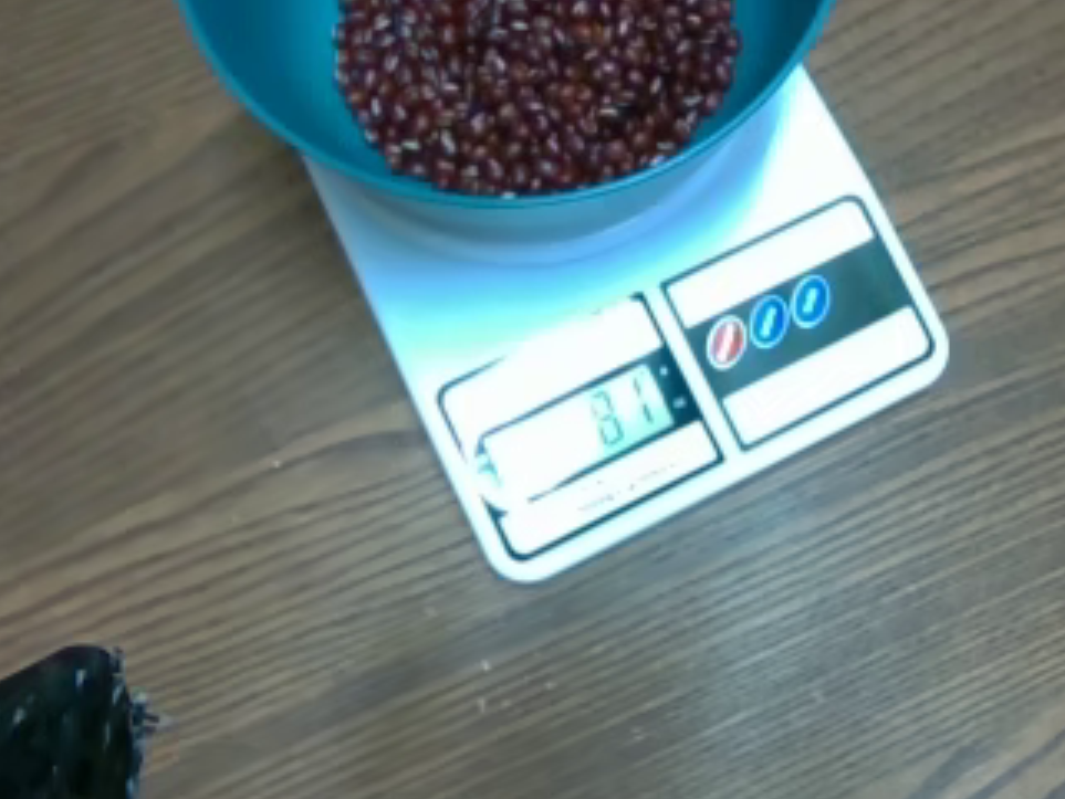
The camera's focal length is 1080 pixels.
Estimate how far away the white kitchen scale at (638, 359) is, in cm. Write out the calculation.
True size ≈ 15.2 cm
Opposite edges: (405, 383), (864, 175)
Size in pixels = √((864 − 405)² + (383 − 175)²) = 504 px
Depth = focal length × true size ÷ size in pixels = 1080 × 15.2 ÷ 504 = 32.6 cm
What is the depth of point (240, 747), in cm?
30.7
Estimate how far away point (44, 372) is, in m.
0.331
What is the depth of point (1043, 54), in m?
0.369
